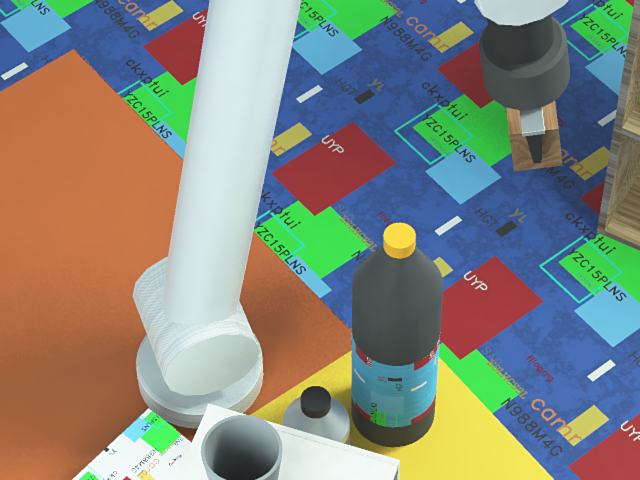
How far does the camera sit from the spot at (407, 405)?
2.16 m
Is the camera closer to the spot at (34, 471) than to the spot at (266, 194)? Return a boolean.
True
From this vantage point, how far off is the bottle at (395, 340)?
2.06 m
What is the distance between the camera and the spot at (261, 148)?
1.95 m
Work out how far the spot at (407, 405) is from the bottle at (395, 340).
0.12 m
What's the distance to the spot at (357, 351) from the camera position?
2.12 m
